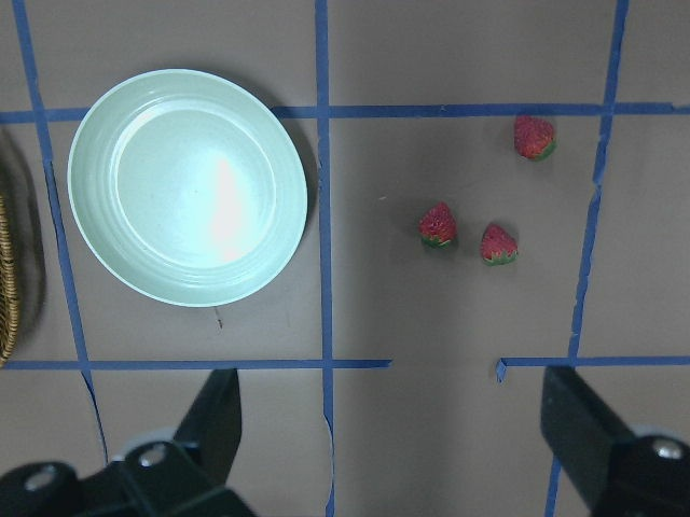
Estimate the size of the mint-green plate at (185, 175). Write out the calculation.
Physical size ≈ 19.4 cm
Opposite edges: (69, 187), (305, 187)
Size in the image = 305 - 69 = 236 px
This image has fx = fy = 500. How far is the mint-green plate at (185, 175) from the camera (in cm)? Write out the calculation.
Distance from the camera = focal length * physical size / size in the image = 500 * 19.4 / 236 = 41.1 cm
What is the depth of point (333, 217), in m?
0.446
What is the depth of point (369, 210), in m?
0.444
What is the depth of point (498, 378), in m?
0.494
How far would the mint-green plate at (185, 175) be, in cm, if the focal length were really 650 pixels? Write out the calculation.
Distance from the camera = focal length * physical size / size in the image = 650 * 19.4 / 236 = 53.4 cm
